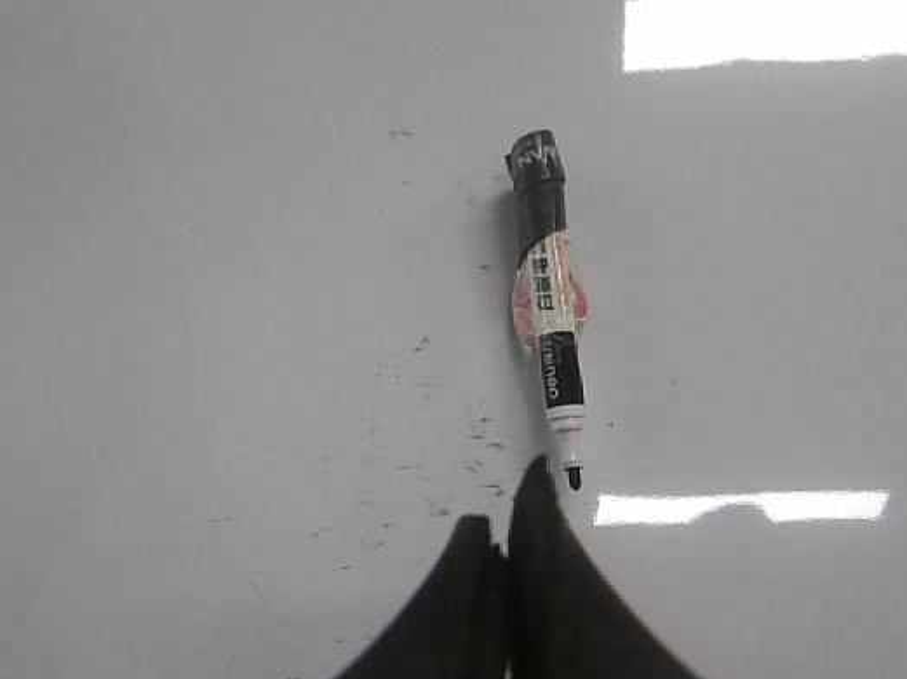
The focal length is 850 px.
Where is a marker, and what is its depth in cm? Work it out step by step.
Location: (550, 303)
Edge pixels: (542, 131), (554, 432)
Apparent size = √((554 − 542)² + (432 − 131)²) = 301 px
Real size ≈ 11.5 cm
Distance from the camera = focal length × real size ÷ apparent size = 850 × 11.5 ÷ 301 = 32.5 cm
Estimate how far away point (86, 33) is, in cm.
37.4
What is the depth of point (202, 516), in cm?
33.1
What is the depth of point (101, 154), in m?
0.362
